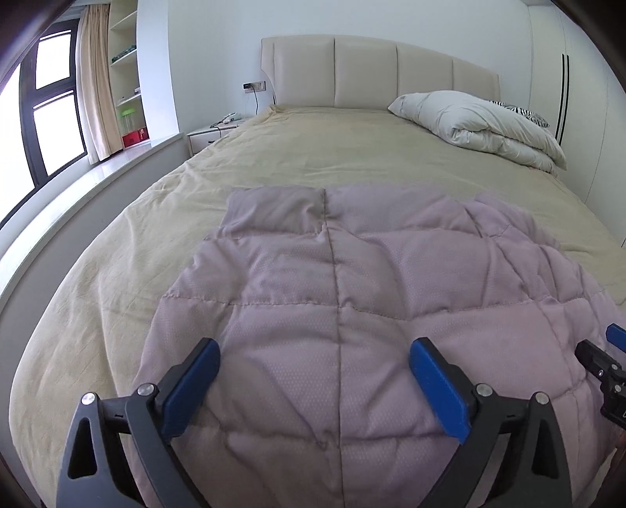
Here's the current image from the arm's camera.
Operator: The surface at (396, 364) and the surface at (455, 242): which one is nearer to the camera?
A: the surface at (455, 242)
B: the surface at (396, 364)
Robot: B: the surface at (396, 364)
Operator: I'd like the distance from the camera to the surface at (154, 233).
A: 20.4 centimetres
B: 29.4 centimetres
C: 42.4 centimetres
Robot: B: 29.4 centimetres
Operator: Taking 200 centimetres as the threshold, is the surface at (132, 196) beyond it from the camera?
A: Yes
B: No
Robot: B: No
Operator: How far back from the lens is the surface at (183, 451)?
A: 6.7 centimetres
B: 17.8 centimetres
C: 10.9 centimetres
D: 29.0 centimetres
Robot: A: 6.7 centimetres
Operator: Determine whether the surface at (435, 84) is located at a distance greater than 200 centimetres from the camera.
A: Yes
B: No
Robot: B: No
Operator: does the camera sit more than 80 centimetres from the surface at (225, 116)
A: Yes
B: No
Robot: A: Yes
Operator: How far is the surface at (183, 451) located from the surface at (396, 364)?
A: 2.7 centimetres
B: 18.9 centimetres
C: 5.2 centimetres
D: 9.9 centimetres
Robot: D: 9.9 centimetres
